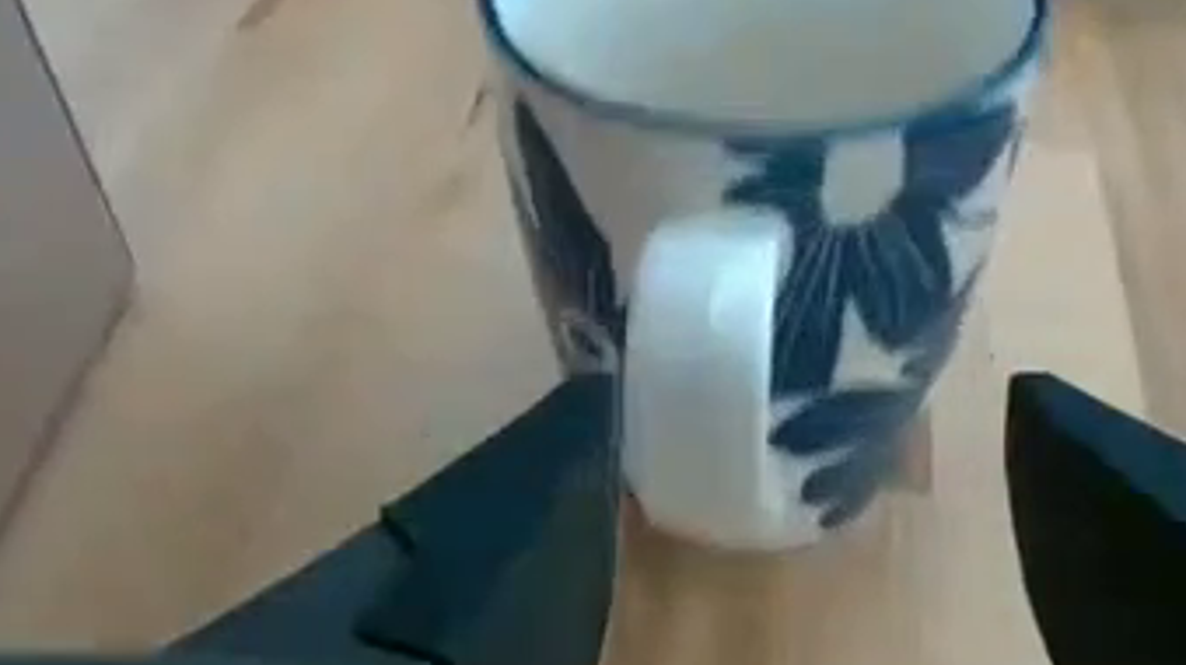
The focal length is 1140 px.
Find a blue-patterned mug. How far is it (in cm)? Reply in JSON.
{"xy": [767, 15], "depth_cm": 20.7}
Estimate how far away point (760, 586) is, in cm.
21.3
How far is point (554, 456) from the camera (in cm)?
8.4
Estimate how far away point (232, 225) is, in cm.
28.9
